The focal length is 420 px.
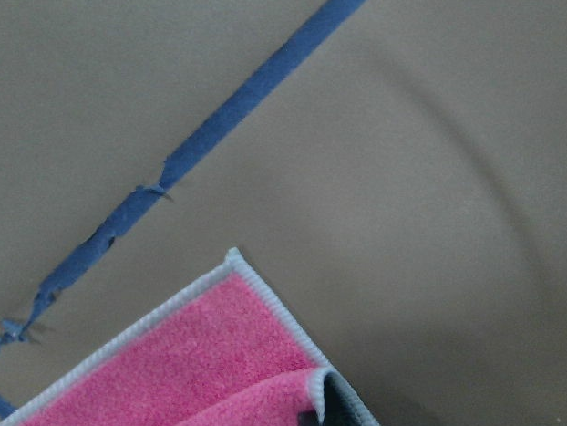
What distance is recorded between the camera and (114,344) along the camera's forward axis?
18.8cm

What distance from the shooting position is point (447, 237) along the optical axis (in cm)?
17.7

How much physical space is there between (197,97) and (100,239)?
74 mm

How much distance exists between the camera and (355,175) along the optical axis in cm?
17.3

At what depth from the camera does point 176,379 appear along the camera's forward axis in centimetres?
18.9

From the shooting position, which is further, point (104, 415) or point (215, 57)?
point (104, 415)

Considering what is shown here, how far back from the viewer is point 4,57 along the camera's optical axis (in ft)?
0.555

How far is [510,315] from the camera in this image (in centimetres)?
18.1

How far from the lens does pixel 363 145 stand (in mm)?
171

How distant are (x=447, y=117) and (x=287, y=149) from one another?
65 millimetres

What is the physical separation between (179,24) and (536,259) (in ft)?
0.573

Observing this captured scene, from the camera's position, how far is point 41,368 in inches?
7.59

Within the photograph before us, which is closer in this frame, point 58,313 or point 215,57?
point 215,57

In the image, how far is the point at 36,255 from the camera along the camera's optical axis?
0.603ft

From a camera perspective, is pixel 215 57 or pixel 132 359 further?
pixel 132 359

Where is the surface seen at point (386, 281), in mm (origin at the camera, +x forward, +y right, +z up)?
(181, 44, -29)

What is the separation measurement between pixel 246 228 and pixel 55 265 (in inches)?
3.39

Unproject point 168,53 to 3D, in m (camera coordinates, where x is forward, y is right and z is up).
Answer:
(0.167, -0.046, 0.063)

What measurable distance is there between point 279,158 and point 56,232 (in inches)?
3.98

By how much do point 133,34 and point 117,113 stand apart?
3.2 centimetres

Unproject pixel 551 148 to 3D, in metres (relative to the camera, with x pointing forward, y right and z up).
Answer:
(0.169, 0.108, 0.026)
